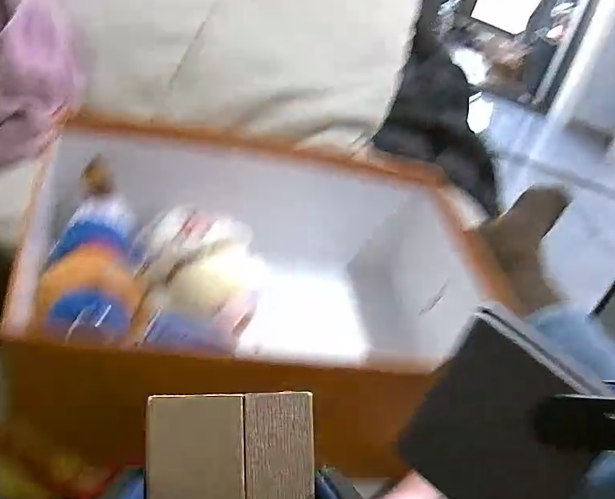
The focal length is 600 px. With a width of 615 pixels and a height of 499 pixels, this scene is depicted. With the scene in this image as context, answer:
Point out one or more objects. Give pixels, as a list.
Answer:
- orange bin [201,384]

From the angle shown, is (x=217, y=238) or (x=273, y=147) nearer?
(x=217, y=238)

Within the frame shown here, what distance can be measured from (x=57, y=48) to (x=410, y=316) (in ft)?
1.35

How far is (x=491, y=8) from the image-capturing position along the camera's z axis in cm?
356.6

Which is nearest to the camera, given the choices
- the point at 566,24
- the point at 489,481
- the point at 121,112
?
the point at 489,481

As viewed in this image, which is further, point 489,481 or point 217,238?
point 217,238

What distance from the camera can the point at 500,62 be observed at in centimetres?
303.7

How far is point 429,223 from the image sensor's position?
477mm

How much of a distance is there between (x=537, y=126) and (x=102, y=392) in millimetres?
2790

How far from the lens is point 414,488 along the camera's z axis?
34.1 centimetres

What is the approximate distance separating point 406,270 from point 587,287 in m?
1.36

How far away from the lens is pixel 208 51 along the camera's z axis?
59.0 centimetres

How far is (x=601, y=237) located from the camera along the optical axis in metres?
1.95

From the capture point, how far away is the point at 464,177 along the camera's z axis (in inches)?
31.09

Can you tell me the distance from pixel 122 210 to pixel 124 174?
0.090 ft

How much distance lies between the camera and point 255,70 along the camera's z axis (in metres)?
0.60

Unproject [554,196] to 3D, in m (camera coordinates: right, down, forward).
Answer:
(0.323, -0.077, 0.731)

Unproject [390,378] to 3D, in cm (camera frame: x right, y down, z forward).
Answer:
(4.2, 6.3, 29.1)
